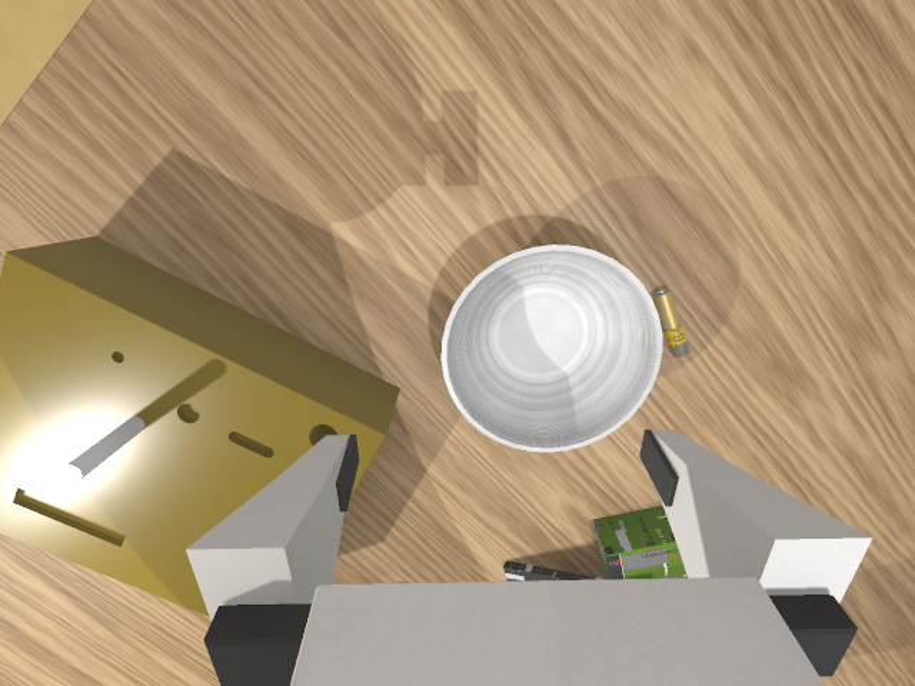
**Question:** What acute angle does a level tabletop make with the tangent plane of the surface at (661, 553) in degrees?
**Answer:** 0

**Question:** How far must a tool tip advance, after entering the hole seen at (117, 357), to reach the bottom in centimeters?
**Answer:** 0.4

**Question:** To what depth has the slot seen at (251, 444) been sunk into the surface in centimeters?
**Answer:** 0.5

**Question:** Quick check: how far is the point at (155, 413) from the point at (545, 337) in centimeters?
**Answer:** 23.0

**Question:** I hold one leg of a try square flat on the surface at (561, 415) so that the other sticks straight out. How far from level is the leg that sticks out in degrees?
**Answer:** 34

